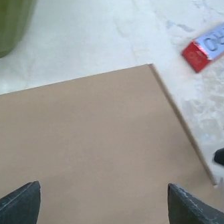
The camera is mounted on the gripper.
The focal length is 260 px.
[request] Should the hand be moved left or right to match up with the box near (67,157)?
[reply] left
[request] Along the gripper's axis, how far is the box near (67,157) ahead of the jaws? Give it in m.
[reply] 0.078 meters
